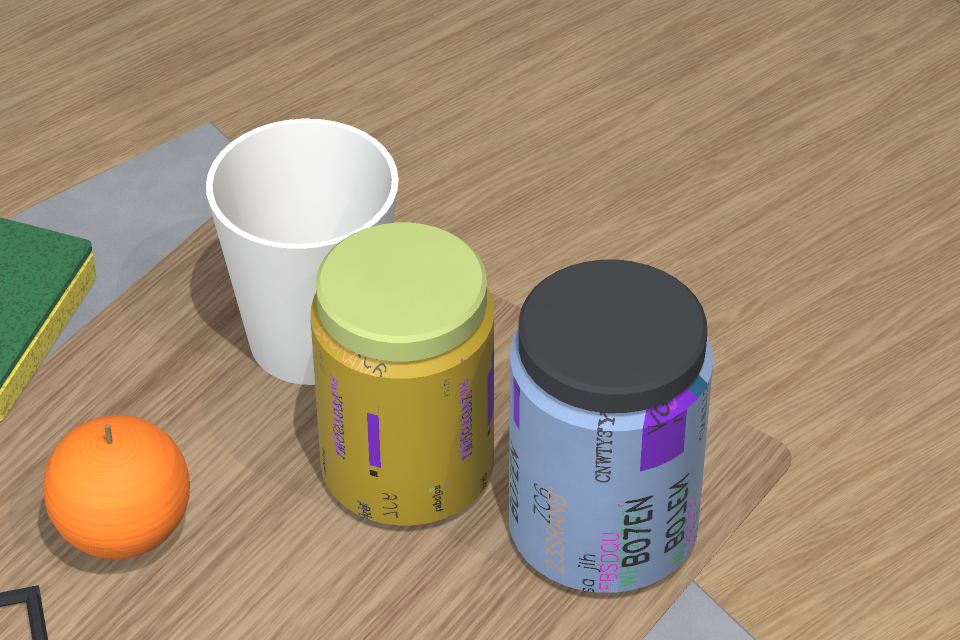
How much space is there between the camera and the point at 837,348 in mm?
2084

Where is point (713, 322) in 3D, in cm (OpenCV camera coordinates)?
(18.9, 0.2, 210.5)

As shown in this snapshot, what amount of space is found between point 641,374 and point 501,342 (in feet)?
0.66

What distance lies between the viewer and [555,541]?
1.10 meters

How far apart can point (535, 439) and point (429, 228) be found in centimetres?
10.7

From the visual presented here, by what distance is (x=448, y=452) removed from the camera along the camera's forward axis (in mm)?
1111

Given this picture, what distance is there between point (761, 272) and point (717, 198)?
3.74 inches

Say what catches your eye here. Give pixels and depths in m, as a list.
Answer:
- jar (404, 373): 1.071 m

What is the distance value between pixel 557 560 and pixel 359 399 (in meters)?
0.11

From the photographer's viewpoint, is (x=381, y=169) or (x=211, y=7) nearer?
(x=381, y=169)

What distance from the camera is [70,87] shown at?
2312mm

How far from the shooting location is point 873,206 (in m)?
2.20

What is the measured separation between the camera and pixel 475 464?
44.56 inches

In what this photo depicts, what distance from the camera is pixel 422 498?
1.13m

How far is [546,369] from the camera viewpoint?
1036mm

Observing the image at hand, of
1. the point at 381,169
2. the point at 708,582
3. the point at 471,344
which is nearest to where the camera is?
the point at 471,344

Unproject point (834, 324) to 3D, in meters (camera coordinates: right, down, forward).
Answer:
(0.287, 0.004, 2.103)

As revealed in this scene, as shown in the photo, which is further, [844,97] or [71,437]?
[844,97]
